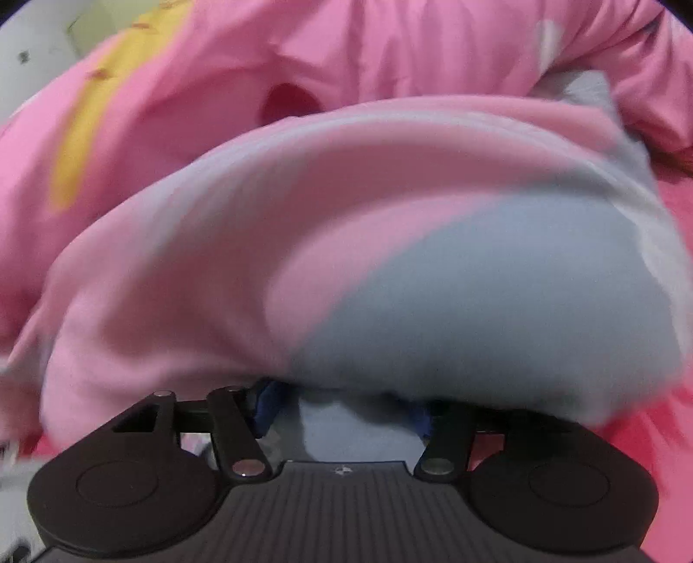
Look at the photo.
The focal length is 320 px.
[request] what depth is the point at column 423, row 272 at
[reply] It's 65 mm away.
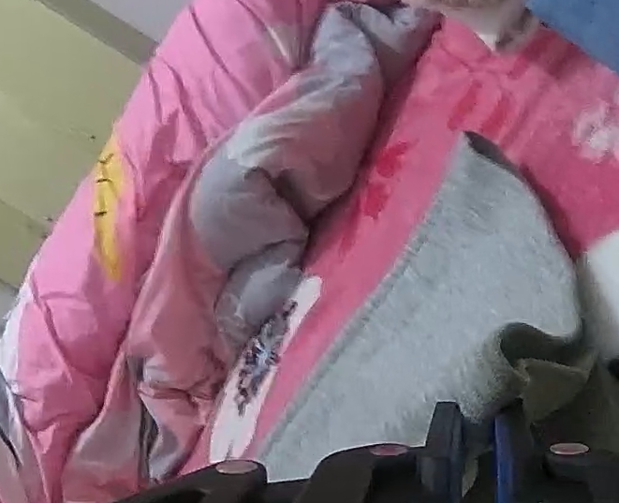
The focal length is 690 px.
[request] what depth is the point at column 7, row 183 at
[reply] It's 2508 mm away.
